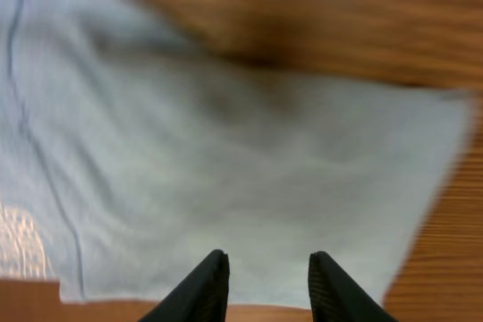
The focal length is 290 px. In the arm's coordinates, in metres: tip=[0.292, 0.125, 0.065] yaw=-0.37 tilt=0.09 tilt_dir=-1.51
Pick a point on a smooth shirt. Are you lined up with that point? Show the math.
Smooth shirt: at (234, 153)
Spot straight below the gripper: (263, 156)
Gap right in the image ≈ -0.015 m
Gap up in the image ≈ 0.003 m
Image right, in the arm's axes = (cos(yaw), sin(yaw)) = (cos(-0.37), sin(-0.37)) = (0.932, -0.362)
Image up, in the arm's axes = (-sin(yaw), cos(yaw)) = (0.362, 0.932)
Move = gap right × image right + gap up × image up = -0.015 × (0.932, -0.362) + 0.003 × (0.362, 0.932) = (-0.013, 0.008) m
New position = tip + move = (0.292, 0.125) + (-0.013, 0.008) = (0.279, 0.133) m
Distance to move = √((-0.013)² + 0.008²) = 0.015 m
Lined up (within 0.02 m)? 0.015 < 0.02, so yes
